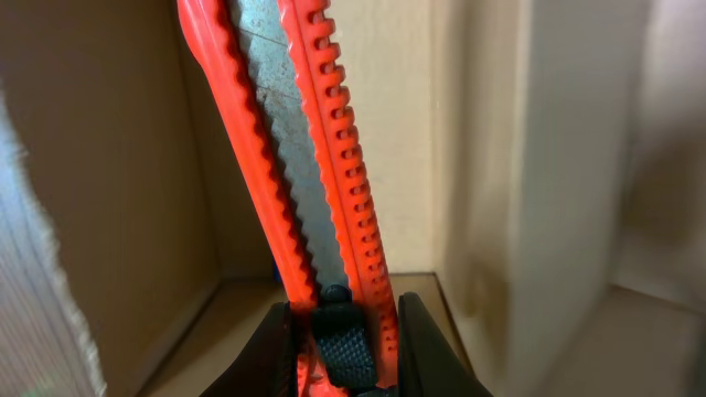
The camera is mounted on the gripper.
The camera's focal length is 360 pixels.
Depth to the spot at pixel column 269, row 363, please.
Around 63 millimetres.
How far off is the spot at pixel column 67, row 366 from whoever took this picture?
Around 121 millimetres.
How much distance separates the camera from the spot at pixel column 693, row 169?
That's 171 millimetres.
Depth-wise, which is further back, the spot at pixel column 381, row 31 or the spot at pixel column 349, row 175?
That's the spot at pixel column 381, row 31.
Is it more than 260 millimetres from the camera to the spot at pixel column 179, row 202? Yes or no?
No
Quick sanity check: the spot at pixel column 189, row 183 more than 100 millimetres out from the camera? Yes or no?
Yes
